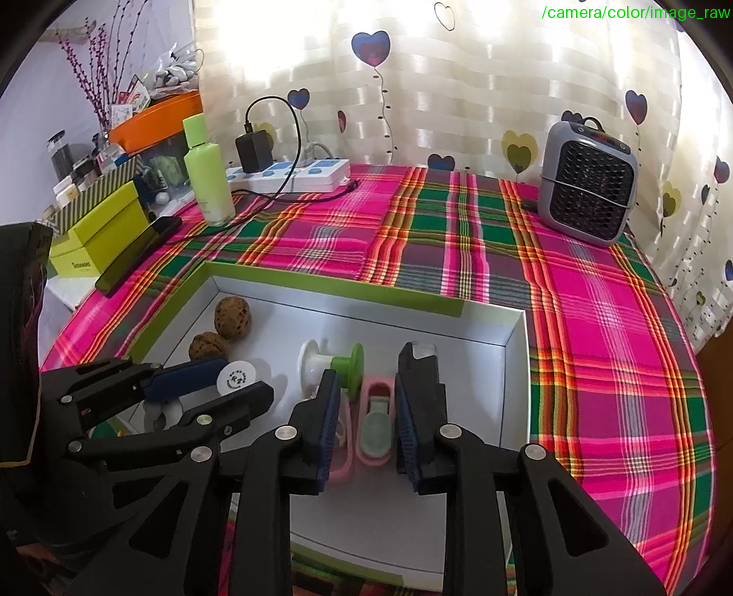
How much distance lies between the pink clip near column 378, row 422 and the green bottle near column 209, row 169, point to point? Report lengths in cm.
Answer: 33.0
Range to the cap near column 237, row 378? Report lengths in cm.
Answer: 14.6
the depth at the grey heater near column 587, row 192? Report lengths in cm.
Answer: 20.9
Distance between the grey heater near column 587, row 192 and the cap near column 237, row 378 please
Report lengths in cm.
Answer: 35.2
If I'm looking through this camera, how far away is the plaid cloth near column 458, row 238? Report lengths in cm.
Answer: 25.4
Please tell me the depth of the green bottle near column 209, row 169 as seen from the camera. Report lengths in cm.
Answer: 27.4
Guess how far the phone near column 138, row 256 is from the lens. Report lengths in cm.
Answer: 28.2
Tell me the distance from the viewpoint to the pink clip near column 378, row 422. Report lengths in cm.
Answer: 12.3
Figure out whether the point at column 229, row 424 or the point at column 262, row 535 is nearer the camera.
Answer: point at column 262, row 535
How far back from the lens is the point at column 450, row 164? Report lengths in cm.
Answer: 39.7
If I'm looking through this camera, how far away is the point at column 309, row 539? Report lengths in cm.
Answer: 10.1
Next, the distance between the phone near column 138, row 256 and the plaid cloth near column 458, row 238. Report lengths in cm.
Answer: 39.2
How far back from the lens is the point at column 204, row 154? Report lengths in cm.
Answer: 25.9
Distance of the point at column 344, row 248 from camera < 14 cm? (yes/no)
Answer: No.
